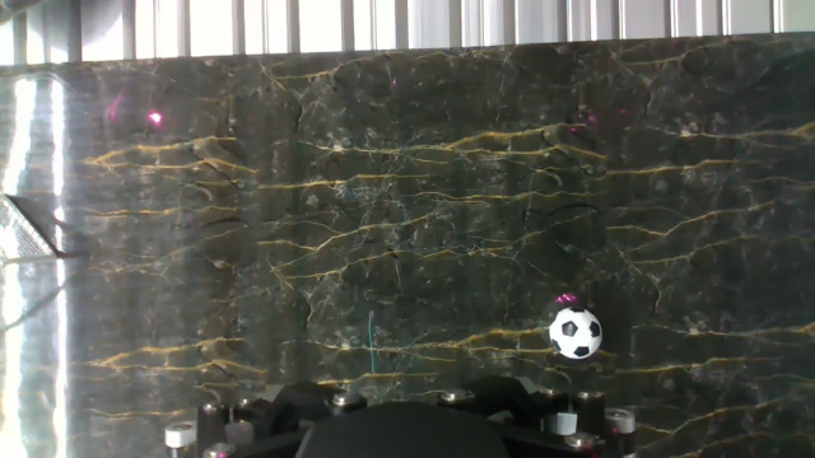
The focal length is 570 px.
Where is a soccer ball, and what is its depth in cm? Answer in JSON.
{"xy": [576, 331], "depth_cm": 39.6}
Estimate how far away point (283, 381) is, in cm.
42.5
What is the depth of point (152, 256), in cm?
42.3
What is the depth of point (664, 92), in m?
0.43
